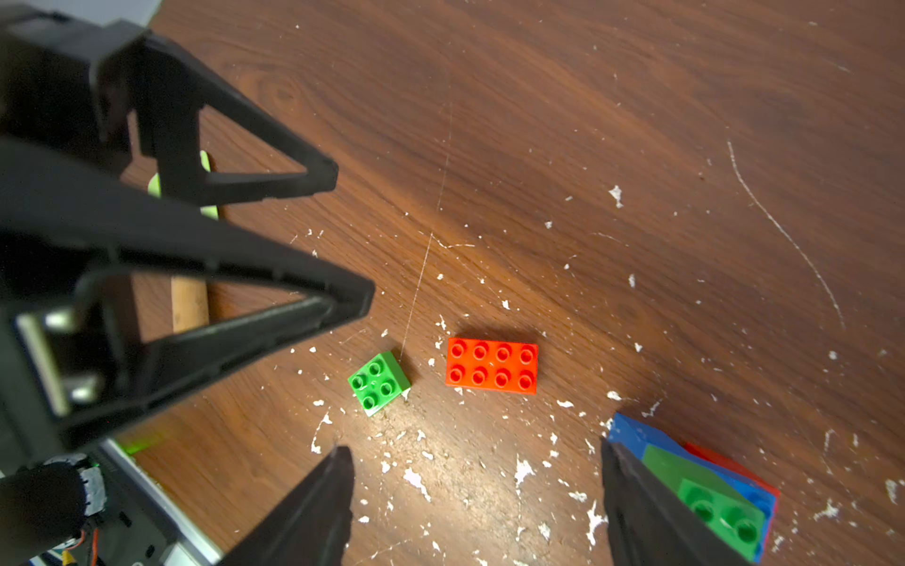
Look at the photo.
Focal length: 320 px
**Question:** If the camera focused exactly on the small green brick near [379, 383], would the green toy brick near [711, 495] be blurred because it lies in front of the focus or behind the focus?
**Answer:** in front of the focus

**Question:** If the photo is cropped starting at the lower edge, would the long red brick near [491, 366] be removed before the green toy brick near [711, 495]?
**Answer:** no

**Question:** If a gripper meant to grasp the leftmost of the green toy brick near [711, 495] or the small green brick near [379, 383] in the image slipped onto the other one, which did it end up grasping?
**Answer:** the green toy brick

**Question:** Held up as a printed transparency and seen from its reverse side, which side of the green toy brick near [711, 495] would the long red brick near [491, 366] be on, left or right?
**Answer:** right

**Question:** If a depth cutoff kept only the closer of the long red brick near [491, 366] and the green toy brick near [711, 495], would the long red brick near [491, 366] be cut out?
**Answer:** yes

